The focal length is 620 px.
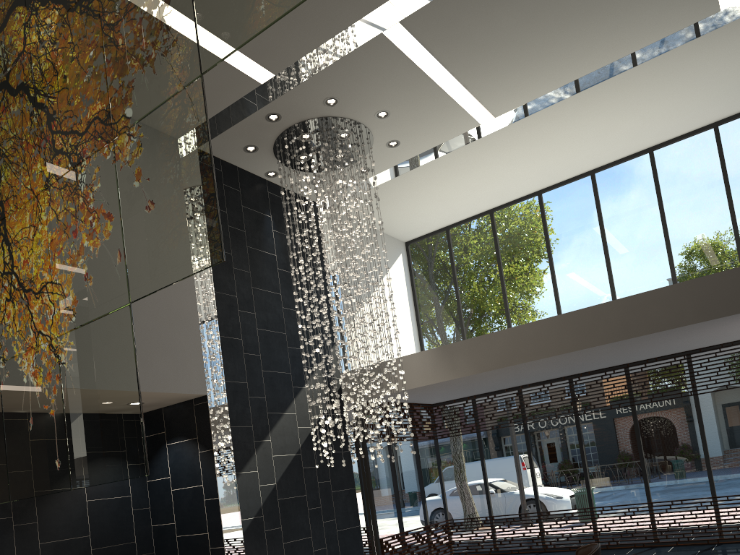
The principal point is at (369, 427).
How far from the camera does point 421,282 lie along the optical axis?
1165cm

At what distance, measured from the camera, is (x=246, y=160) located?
8205 millimetres

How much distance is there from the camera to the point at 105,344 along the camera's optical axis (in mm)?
2116

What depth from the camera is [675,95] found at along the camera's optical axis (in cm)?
804

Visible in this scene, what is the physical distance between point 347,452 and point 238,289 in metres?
2.86

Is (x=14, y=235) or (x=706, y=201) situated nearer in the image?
(x=14, y=235)

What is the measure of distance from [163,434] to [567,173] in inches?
289

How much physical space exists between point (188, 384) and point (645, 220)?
7163 mm

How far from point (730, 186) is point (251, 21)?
9.20m

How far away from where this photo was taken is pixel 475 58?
267 inches

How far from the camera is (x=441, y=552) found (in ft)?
36.3

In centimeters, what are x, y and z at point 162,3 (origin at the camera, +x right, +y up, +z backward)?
(-64, 131, -193)

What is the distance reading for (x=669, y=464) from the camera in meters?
9.25

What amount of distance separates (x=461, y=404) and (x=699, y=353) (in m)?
3.82

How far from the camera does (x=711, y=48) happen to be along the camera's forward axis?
23.5 ft

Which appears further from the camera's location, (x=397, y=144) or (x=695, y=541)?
(x=695, y=541)

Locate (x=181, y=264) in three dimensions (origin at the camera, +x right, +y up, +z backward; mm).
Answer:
(-570, 494, -1886)

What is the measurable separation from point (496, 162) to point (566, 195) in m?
1.60

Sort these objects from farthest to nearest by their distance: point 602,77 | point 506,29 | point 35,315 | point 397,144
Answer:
1. point 397,144
2. point 602,77
3. point 506,29
4. point 35,315

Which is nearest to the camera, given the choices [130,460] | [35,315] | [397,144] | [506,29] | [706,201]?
[130,460]

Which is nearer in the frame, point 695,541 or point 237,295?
point 237,295

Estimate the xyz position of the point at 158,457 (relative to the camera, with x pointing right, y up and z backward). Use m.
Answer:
(-2.63, -0.37, -7.77)

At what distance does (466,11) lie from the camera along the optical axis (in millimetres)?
6070
